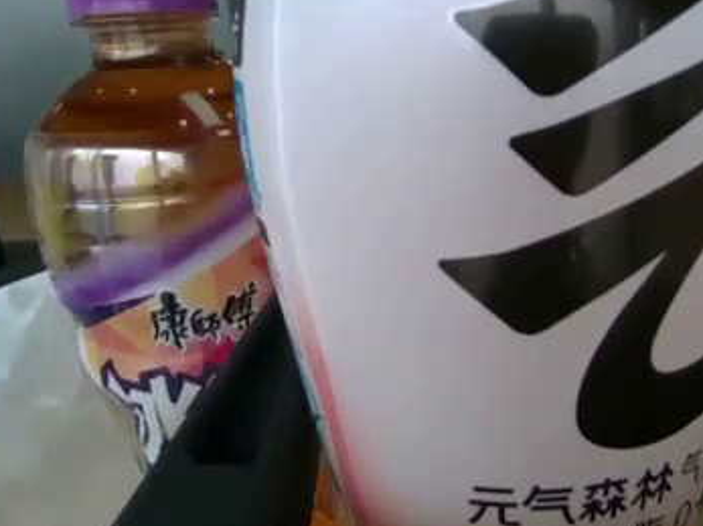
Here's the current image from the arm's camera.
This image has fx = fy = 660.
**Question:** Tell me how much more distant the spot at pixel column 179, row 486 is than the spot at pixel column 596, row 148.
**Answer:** 23 mm

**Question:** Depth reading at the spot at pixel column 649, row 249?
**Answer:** 60 mm

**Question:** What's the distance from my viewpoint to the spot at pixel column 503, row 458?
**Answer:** 70 mm

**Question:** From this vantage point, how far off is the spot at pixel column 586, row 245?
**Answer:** 60 mm

